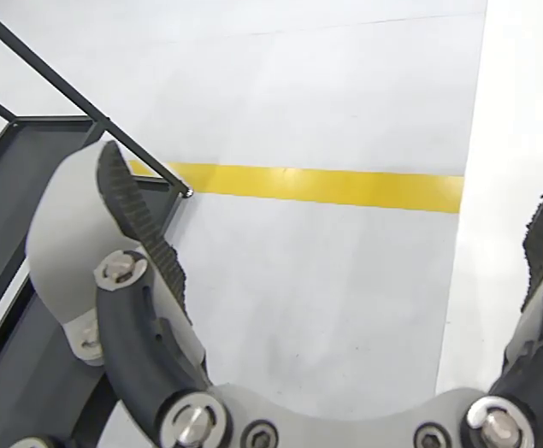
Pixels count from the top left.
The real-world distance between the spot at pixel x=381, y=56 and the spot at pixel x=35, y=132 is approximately 95.9 centimetres.
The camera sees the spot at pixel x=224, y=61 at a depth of 144.6 centimetres.
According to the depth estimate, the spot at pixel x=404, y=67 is 110.3 centimetres from the camera.
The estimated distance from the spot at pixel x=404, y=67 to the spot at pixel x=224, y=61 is 66.4 centimetres.
